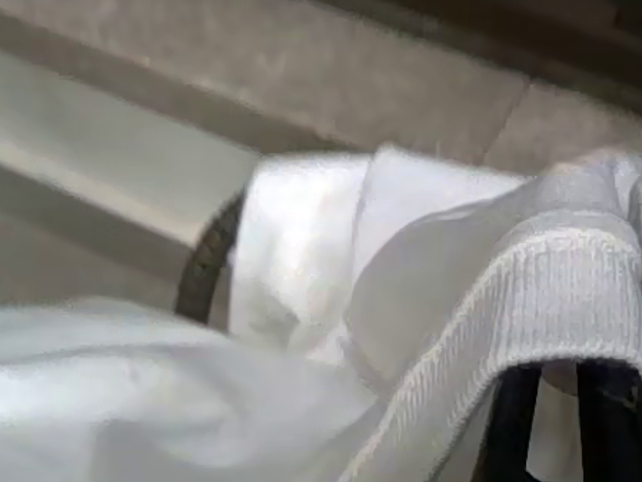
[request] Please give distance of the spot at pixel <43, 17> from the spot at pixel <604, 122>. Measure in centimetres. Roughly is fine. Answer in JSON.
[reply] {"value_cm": 34}
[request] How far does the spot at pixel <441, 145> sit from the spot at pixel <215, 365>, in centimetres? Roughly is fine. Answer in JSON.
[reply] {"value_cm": 26}
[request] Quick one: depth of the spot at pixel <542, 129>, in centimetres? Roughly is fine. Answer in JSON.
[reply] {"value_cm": 50}
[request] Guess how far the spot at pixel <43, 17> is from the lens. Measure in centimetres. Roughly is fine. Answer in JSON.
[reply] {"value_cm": 60}
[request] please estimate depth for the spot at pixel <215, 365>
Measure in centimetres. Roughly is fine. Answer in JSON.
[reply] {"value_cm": 28}
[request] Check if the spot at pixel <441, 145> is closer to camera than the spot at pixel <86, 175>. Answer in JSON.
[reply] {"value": true}
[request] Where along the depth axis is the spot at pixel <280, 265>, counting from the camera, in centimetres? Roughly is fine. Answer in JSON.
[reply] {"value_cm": 33}
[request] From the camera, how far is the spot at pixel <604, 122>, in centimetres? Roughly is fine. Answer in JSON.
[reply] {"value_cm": 50}
